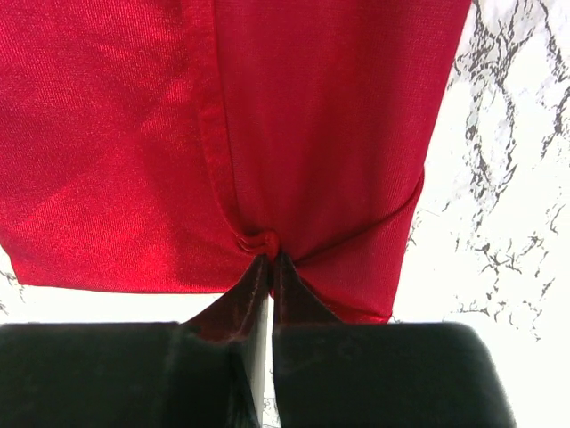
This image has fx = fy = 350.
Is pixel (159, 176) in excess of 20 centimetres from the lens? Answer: Nope
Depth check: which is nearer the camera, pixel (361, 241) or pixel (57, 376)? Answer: pixel (57, 376)
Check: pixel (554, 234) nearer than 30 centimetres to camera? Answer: Yep
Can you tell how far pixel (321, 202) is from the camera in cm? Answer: 12.5
